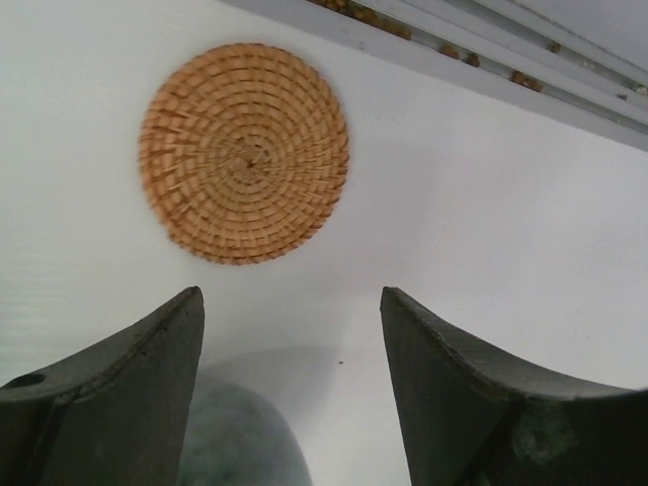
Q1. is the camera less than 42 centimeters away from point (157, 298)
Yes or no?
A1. yes

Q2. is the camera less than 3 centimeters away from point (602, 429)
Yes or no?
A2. no

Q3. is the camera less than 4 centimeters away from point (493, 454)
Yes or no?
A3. no

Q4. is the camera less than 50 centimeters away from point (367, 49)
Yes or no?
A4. yes

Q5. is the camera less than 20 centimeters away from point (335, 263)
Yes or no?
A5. no

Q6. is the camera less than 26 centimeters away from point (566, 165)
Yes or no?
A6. no

